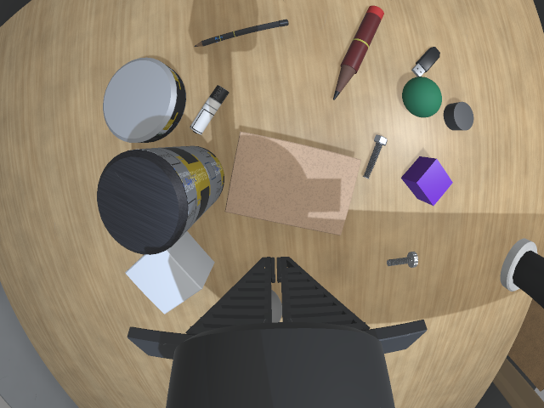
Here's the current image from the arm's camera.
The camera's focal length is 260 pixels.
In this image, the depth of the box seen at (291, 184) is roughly 23 cm.
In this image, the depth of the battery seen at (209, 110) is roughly 23 cm.
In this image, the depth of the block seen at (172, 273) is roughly 22 cm.
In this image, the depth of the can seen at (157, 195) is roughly 13 cm.
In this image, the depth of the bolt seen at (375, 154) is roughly 24 cm.
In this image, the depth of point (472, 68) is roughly 22 cm.
